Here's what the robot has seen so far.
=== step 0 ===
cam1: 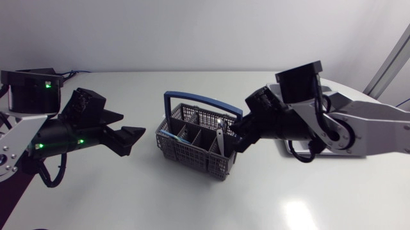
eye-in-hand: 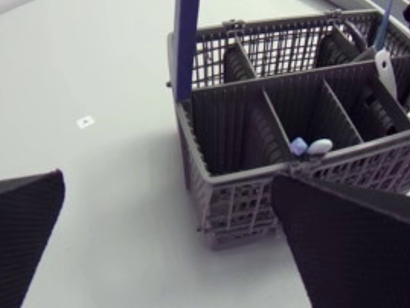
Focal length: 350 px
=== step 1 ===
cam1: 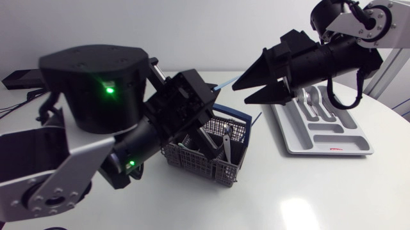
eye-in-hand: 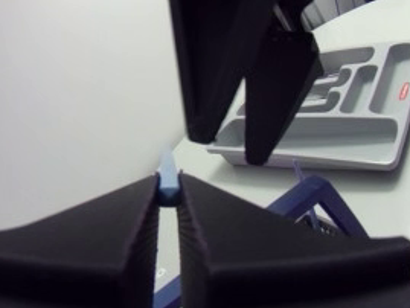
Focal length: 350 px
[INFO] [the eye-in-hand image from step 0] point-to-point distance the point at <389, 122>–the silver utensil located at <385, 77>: 0.040 m
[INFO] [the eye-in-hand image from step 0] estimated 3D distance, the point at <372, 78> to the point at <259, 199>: 0.150 m
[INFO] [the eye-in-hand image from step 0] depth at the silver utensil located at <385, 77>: 0.265 m
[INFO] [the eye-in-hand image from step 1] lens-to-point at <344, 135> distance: 0.512 m
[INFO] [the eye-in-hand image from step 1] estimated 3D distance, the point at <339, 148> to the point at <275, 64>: 0.348 m
